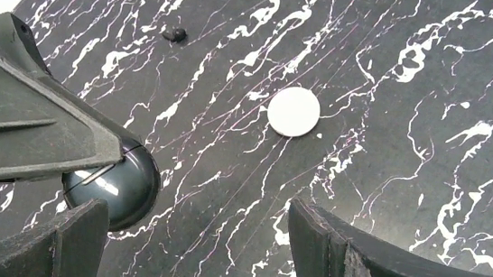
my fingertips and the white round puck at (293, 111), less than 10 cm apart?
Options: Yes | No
No
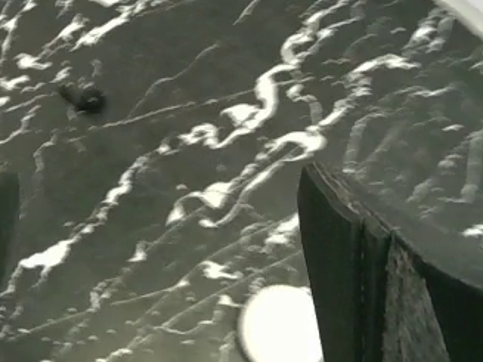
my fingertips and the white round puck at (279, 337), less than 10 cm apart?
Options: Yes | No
No
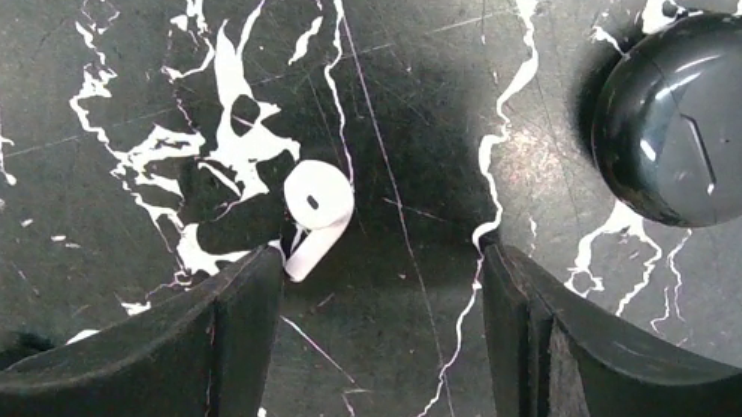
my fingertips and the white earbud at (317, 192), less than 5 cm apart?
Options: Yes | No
Yes
